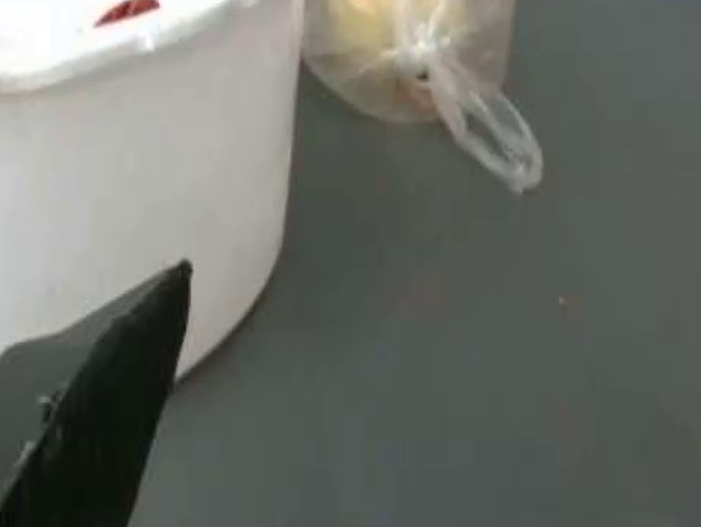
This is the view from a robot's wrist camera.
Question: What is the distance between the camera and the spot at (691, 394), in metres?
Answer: 0.222

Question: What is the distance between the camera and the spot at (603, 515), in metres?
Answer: 0.191

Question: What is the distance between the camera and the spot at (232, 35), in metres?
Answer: 0.202

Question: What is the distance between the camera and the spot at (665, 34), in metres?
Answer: 0.444

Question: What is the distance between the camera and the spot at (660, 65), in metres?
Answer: 0.409

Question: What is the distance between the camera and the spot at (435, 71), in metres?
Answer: 0.343

